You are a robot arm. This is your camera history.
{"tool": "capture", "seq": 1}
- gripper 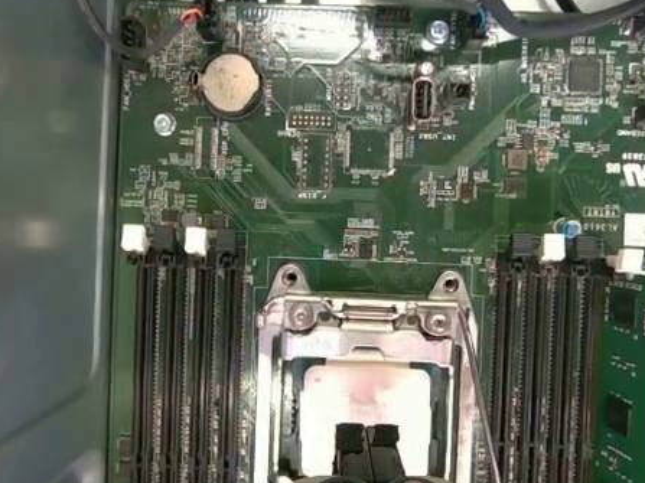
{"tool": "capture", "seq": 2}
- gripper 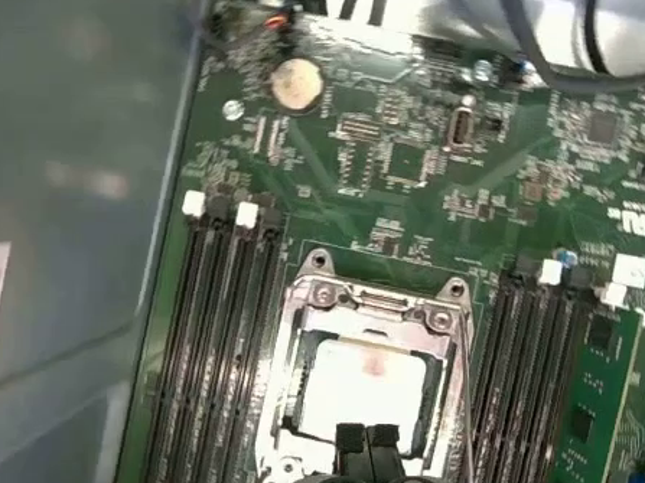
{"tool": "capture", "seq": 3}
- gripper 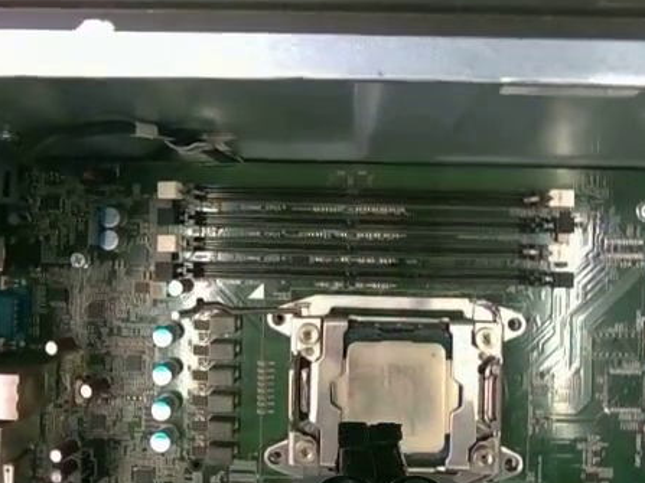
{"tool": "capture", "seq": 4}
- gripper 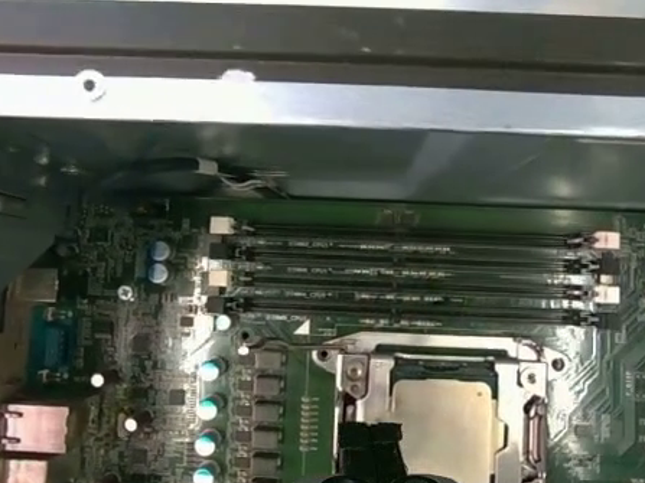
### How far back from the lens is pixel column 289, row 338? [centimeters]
23.3

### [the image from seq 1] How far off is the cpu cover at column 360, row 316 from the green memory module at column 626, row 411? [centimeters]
8.8

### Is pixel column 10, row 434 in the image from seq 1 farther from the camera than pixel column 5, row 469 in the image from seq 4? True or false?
false

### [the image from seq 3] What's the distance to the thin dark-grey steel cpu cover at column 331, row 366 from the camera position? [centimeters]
22.3

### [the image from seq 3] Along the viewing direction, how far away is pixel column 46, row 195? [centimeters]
23.5

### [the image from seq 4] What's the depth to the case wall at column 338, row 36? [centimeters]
8.6

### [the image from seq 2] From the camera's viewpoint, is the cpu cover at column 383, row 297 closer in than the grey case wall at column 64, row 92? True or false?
false

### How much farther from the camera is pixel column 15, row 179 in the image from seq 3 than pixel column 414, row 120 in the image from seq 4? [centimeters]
14.7

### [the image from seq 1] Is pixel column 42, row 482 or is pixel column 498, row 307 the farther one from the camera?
pixel column 498, row 307

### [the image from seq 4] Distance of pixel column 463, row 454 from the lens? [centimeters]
22.0

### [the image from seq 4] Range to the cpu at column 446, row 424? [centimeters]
22.1

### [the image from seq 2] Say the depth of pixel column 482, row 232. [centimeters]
22.6

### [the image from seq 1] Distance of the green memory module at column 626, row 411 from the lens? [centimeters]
17.5

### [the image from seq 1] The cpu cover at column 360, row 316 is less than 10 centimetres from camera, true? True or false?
false

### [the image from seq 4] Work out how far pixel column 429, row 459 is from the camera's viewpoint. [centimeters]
22.0

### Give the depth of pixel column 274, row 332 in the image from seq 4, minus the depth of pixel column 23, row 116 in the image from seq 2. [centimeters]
11.2

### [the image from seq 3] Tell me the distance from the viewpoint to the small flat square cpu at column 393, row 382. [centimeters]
22.1

